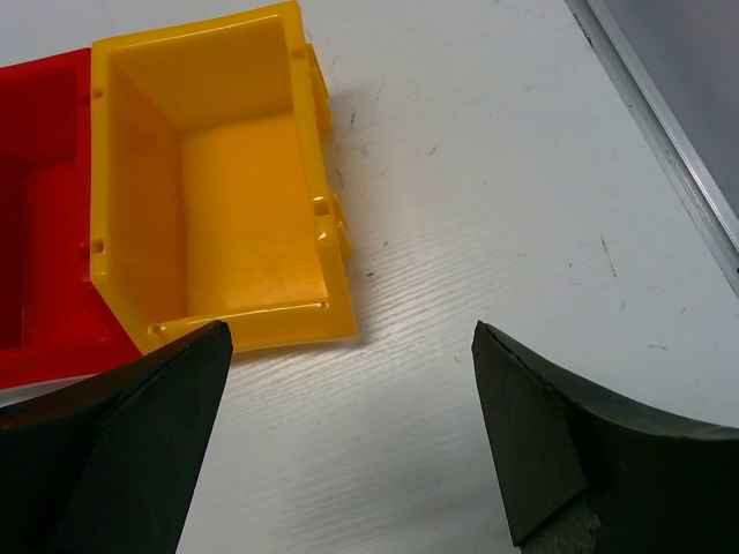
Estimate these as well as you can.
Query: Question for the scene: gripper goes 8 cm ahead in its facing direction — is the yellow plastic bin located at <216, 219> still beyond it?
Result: yes
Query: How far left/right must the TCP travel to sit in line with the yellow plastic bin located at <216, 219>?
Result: 9.7 cm to the left
